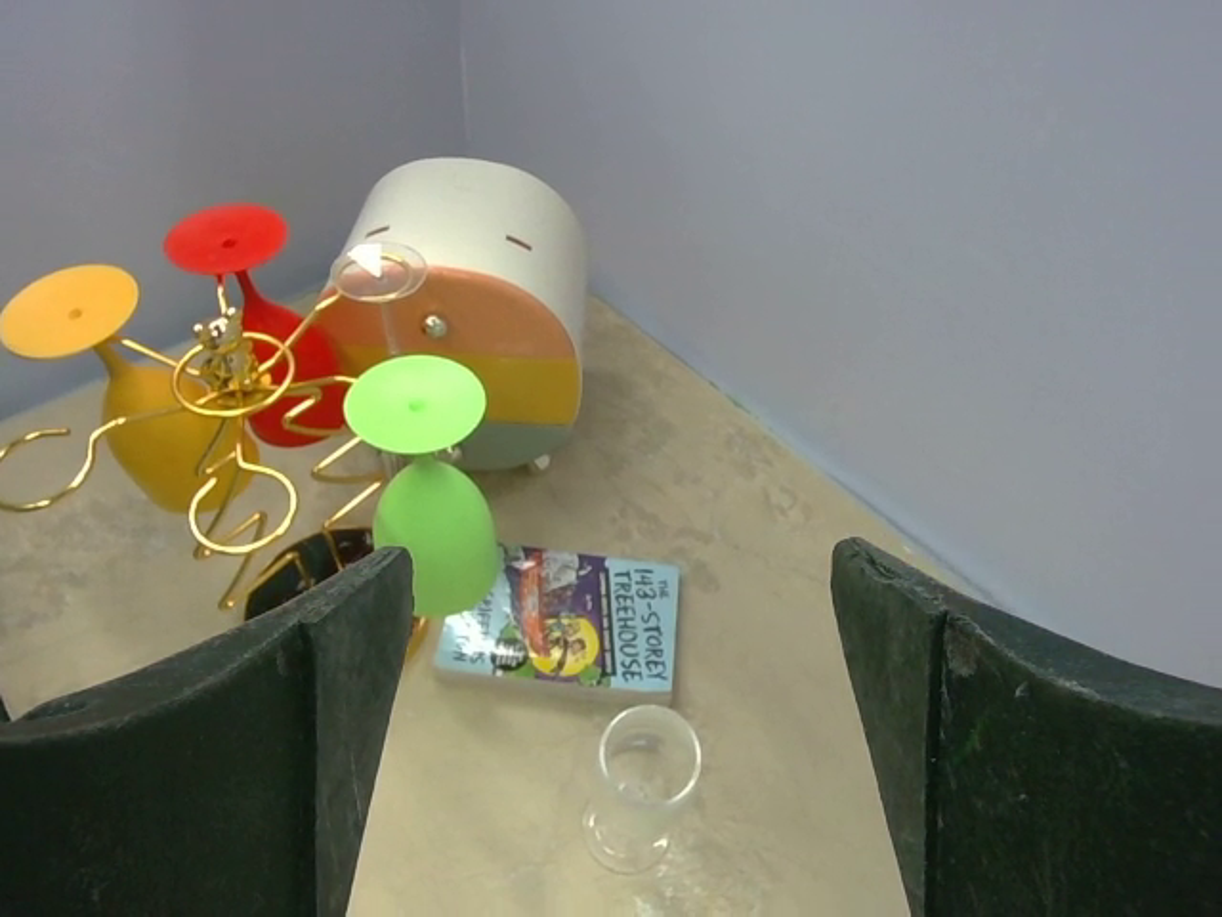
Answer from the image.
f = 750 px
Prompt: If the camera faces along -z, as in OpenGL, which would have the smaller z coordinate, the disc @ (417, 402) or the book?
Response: the book

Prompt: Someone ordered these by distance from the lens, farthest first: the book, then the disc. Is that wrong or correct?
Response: correct

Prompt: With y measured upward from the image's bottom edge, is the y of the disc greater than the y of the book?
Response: yes

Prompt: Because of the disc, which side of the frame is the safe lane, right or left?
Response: right

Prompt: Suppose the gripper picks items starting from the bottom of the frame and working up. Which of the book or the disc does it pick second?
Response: the disc

